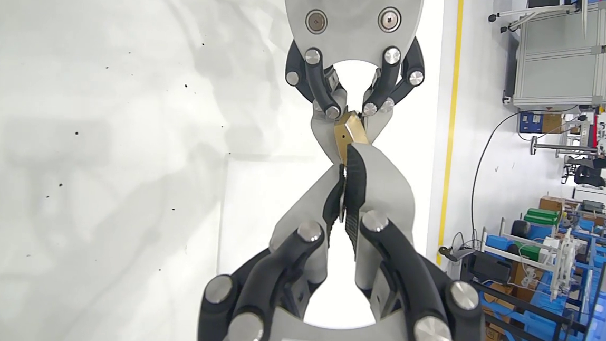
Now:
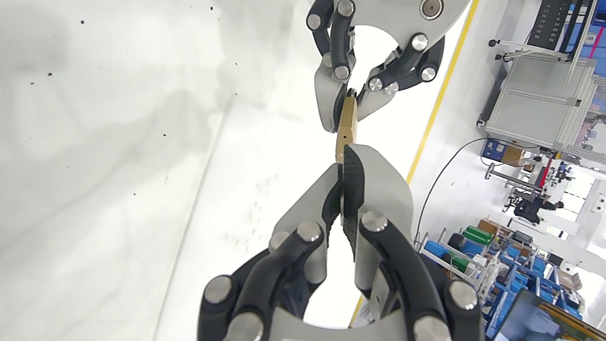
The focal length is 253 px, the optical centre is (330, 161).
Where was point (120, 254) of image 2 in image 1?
[159, 328]
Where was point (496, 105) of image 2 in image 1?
[517, 77]
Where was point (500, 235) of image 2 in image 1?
[567, 210]
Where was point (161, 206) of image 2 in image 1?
[185, 275]
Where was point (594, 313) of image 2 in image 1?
out of view
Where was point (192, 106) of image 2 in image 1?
[191, 176]
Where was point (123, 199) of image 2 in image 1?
[149, 277]
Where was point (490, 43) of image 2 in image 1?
[490, 18]
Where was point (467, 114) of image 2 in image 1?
[489, 95]
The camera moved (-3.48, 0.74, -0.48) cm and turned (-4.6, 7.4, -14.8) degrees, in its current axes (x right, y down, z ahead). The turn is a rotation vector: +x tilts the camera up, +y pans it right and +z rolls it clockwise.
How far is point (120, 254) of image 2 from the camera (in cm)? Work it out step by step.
Match in image 1: (159, 328)
Lens distortion: too large to triangulate
Depth by eye ≈ 21.8 cm
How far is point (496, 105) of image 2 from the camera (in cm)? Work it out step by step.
Match in image 1: (517, 77)
Lens distortion: small
Without the rotation = (517, 77) rotated by (4.6, -7.4, 14.8) degrees = (490, 106)
Parallax in x = 490 − 496 = -6 px, too small to triangulate
Depth by eye ≈ 275.9 cm
